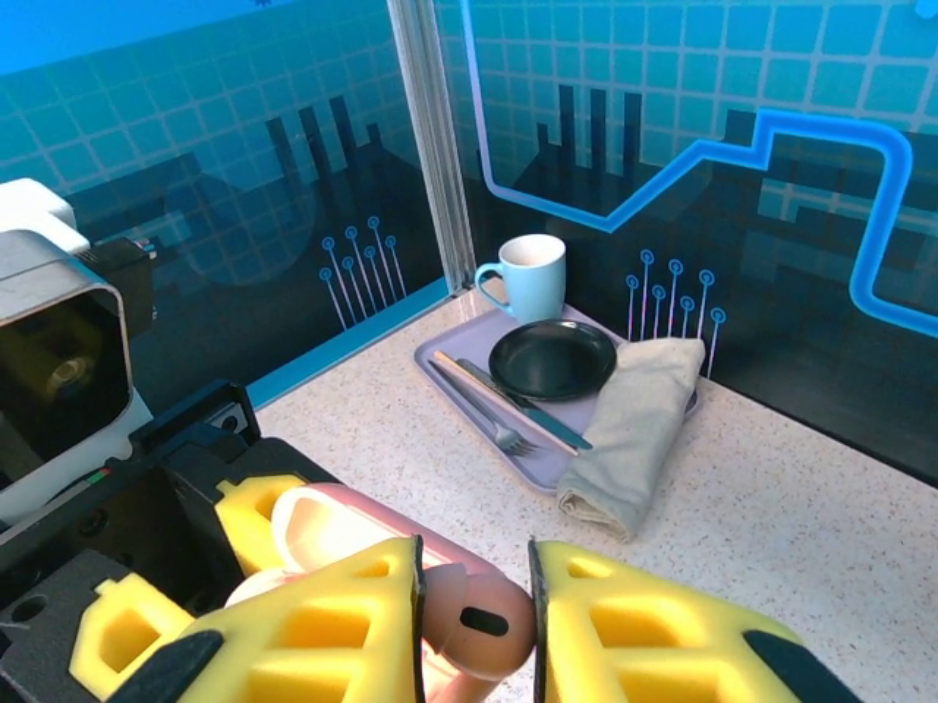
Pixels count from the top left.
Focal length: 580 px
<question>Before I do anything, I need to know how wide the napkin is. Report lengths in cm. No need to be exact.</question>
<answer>9 centimeters</answer>
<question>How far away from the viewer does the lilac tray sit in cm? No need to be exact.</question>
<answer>76 centimeters</answer>
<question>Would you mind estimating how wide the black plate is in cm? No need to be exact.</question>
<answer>15 centimeters</answer>
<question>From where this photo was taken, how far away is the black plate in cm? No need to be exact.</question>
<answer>70 centimeters</answer>
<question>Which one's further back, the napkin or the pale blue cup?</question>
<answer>The pale blue cup</answer>
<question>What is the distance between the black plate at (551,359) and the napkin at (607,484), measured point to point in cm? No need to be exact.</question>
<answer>21 centimeters</answer>
